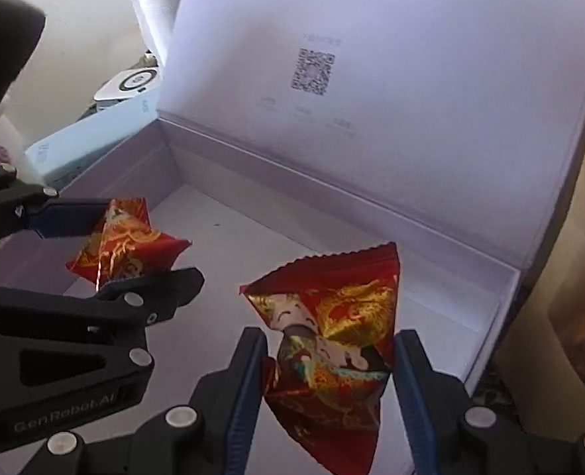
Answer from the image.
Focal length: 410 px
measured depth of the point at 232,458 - 7.4 cm
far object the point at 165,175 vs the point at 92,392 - the point at 165,175
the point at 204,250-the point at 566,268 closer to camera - the point at 566,268
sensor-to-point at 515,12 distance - 11.1 cm
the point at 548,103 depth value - 11.2 cm
